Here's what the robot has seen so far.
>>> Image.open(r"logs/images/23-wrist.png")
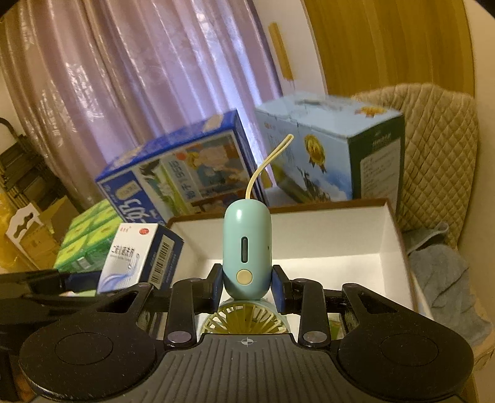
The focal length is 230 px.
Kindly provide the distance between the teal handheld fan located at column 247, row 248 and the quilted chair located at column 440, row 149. 0.534 meters.
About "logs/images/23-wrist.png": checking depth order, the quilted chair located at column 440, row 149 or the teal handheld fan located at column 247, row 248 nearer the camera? The teal handheld fan.
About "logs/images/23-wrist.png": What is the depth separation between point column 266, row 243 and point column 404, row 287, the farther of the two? 0.054 meters.
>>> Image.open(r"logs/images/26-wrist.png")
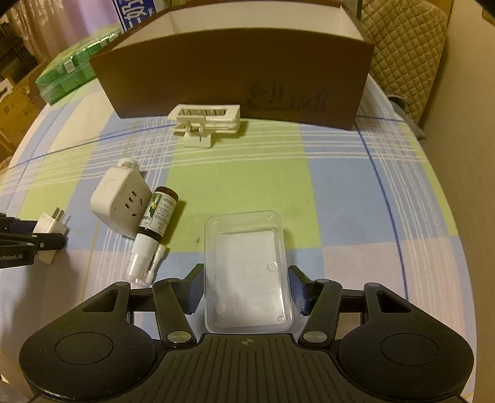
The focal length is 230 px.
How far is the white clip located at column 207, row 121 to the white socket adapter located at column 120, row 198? 0.120 meters.
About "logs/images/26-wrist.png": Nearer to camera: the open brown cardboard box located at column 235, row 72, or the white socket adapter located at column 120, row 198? The white socket adapter.
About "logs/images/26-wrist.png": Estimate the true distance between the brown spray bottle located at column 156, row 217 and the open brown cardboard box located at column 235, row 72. 0.158 meters.
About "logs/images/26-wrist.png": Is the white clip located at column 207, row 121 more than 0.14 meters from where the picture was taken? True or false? True.
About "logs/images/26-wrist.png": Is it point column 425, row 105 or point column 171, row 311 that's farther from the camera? Point column 425, row 105.
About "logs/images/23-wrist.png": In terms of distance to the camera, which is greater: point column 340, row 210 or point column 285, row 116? Point column 285, row 116.
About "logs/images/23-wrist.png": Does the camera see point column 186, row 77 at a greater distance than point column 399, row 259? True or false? True.
